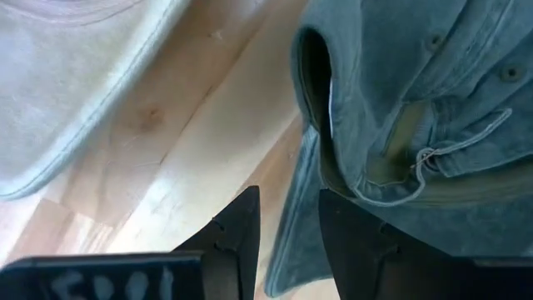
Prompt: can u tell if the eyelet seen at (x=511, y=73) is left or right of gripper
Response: right

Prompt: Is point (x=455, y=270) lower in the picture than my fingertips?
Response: yes

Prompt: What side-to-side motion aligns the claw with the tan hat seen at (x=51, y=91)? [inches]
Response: 3.4 inches left

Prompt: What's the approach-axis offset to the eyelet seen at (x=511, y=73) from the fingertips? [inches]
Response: 1.8 inches

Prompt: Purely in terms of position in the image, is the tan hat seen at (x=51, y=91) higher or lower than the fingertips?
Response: higher

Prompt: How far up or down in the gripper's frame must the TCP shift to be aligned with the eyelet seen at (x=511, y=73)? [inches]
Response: 1.8 inches up

